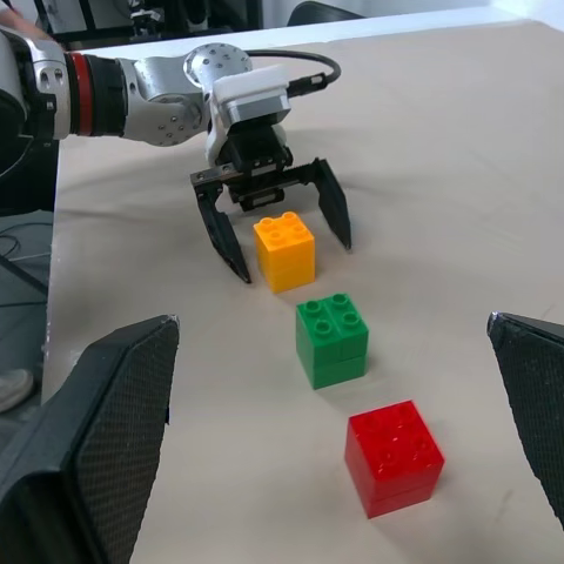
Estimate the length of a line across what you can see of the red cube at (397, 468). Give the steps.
Physical size: about 4.5 cm
Edges: (378, 409), (410, 505)
Apparent size = sqrt((410 - 378)^2 + (505 - 409)^2) = 101 px
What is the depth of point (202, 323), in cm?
29.4
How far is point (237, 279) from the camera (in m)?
0.325
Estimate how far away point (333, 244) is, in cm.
35.1
